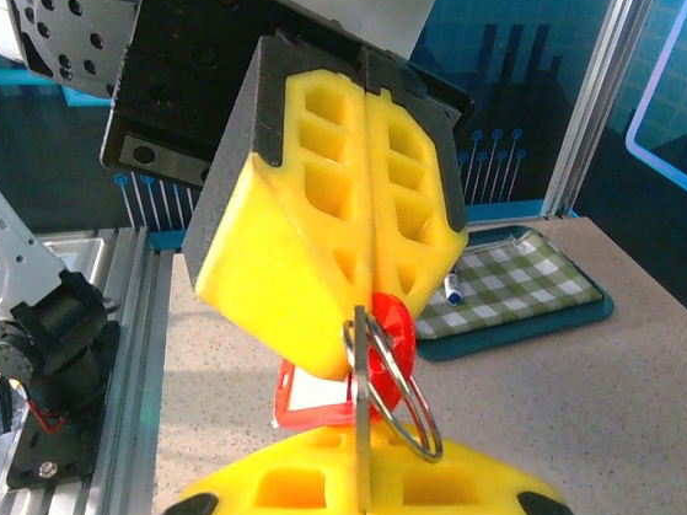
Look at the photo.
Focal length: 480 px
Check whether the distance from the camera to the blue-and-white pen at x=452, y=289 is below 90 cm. yes
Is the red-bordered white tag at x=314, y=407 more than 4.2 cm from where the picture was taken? yes
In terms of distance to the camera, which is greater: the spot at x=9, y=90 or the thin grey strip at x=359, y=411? the spot at x=9, y=90
